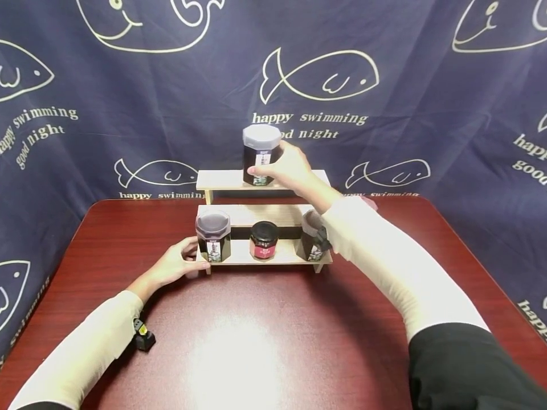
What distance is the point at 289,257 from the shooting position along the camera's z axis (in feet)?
1.943

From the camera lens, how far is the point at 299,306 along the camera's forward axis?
57.1cm

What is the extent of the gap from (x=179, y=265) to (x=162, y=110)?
1.171ft

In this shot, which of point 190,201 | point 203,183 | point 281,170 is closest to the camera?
point 281,170

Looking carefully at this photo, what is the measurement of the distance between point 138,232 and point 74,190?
0.206 m

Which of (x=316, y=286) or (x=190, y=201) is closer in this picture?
(x=316, y=286)

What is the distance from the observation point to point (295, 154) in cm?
48.6

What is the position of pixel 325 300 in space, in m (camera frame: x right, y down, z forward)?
(0.109, 0.226, 0.591)

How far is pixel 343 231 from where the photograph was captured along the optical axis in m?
0.403

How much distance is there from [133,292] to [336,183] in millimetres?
600

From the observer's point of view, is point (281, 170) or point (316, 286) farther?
point (316, 286)

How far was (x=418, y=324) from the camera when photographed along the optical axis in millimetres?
318

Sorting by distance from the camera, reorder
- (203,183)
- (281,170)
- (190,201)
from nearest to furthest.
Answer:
(281,170), (203,183), (190,201)

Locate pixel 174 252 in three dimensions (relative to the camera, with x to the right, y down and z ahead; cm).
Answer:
(-20.6, 11.0, 53.8)

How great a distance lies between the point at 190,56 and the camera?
1.512 feet

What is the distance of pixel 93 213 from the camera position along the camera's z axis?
2.271 feet

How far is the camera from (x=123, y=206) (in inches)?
28.81

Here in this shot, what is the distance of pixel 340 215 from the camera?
0.402m

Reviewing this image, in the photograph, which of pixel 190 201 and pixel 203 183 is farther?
pixel 190 201

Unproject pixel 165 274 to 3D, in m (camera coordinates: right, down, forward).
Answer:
(-0.211, 0.150, 0.504)

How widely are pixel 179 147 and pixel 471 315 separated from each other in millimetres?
598

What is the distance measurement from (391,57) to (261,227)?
427 millimetres

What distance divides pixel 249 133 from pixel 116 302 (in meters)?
0.401
